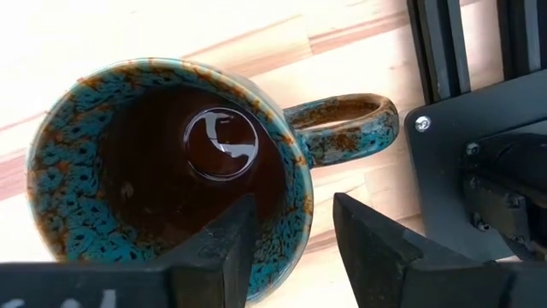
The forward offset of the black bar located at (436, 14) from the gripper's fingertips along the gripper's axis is 9.9 cm.
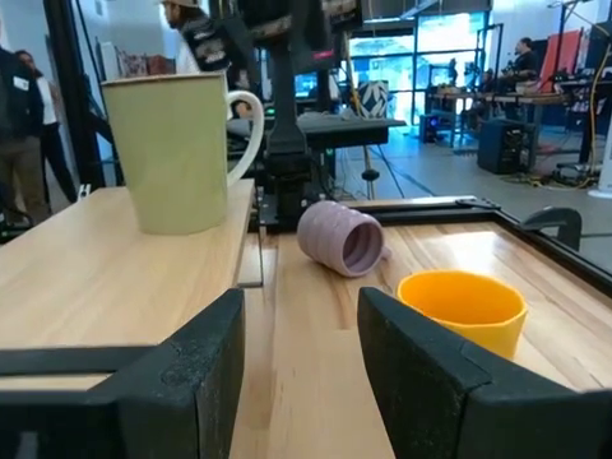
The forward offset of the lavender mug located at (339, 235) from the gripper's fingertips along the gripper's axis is 40.7 cm.
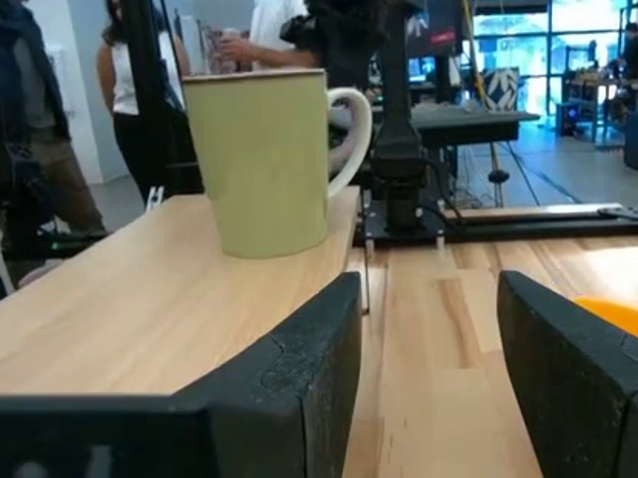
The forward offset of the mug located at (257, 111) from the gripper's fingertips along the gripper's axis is 18.9 cm.
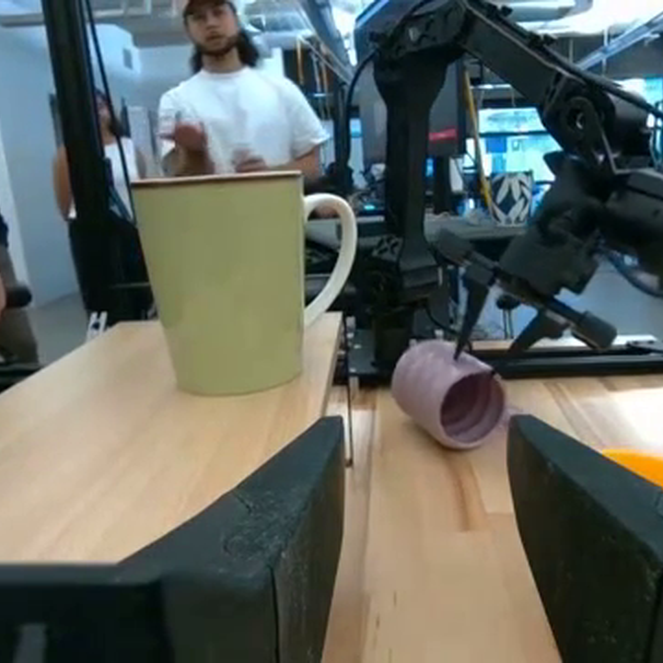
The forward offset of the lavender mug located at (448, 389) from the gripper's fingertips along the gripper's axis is 39.8 cm.
